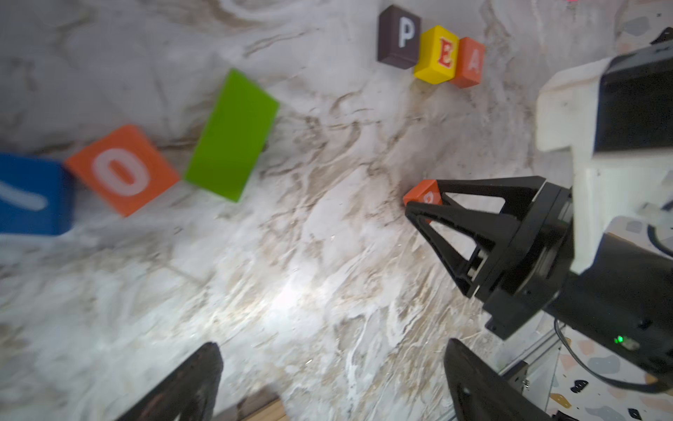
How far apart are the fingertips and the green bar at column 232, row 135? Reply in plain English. 0.110 meters.
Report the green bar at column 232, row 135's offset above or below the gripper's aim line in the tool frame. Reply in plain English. Move the gripper 0.068 meters up.
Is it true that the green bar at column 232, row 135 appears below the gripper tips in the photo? No.
